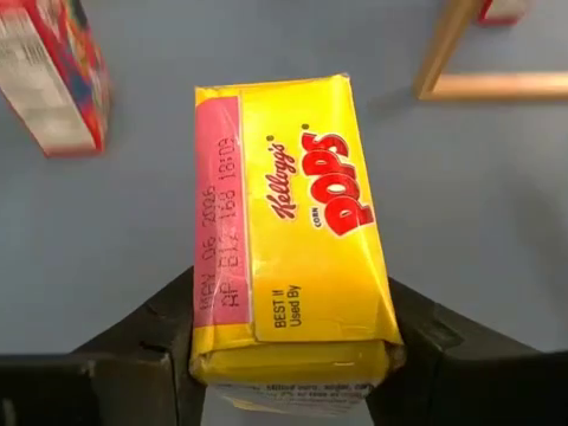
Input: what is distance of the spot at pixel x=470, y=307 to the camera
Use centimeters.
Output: 23.6 centimeters
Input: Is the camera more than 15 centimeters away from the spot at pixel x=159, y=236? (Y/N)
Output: Y
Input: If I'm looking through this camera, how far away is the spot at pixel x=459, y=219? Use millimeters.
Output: 268 millimeters
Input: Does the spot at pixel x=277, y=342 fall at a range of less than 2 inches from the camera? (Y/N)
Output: N
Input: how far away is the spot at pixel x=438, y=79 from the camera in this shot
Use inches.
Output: 13.0 inches
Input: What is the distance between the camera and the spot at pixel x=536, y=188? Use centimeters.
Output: 28.9 centimeters
